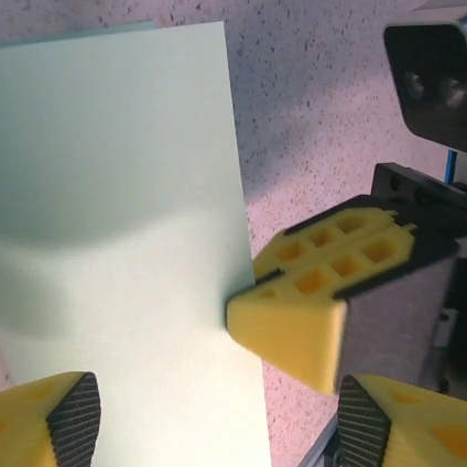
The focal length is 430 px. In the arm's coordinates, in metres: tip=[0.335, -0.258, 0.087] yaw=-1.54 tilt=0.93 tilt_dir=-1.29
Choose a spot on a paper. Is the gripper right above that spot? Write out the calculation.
Paper: at (120, 242)
Where the gripper would land: (100, 335)
Error right in the picture ≈ 0.006 m
Error up in the picture ≈ 0.026 m
Picture right, in the arm's axes = (cos(yaw), sin(yaw)) = (cos(-1.54), sin(-1.54)) = (0.031, -1.000)
Picture up, in the arm's axes = (-sin(yaw), cos(yaw)) = (1.000, 0.031)
Move = error right · picture right + error up · picture up = 0.006 · (0.031, -1.000) + 0.026 · (1.000, 0.031) = (0.026, -0.005) m
Goal = tip + move = (0.335, -0.258) + (0.026, -0.005) = (0.361, -0.263) m
Length of the move = √(0.026² + (-0.005)²) = 0.026 m
Lined up (within 0.02 m)? 0.026 ≥ 0.02, so no
